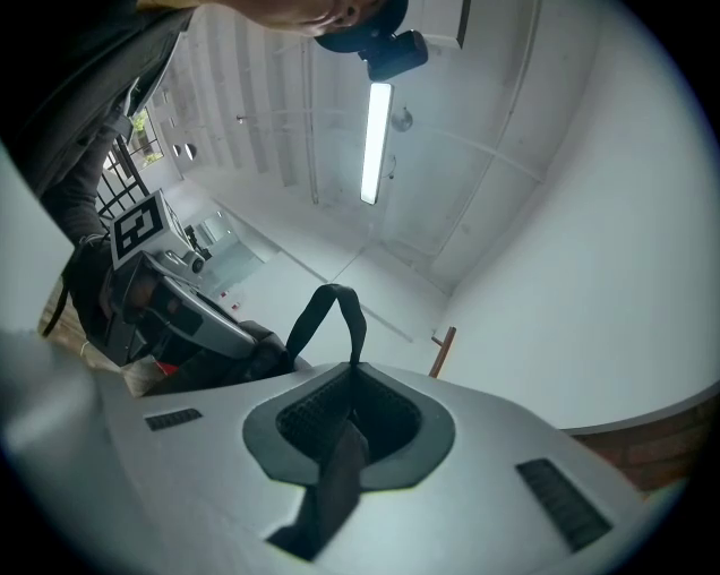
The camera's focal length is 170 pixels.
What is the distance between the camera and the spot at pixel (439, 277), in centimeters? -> Roughly 231.0 centimeters.
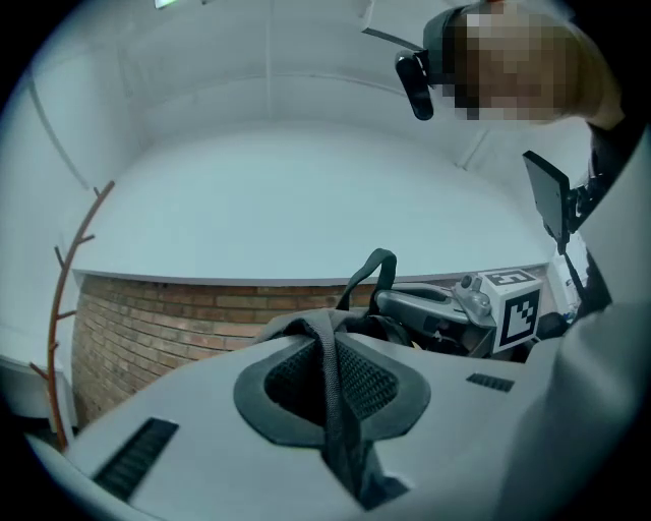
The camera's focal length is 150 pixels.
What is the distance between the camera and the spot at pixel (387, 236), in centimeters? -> Roughly 64.6 centimeters.
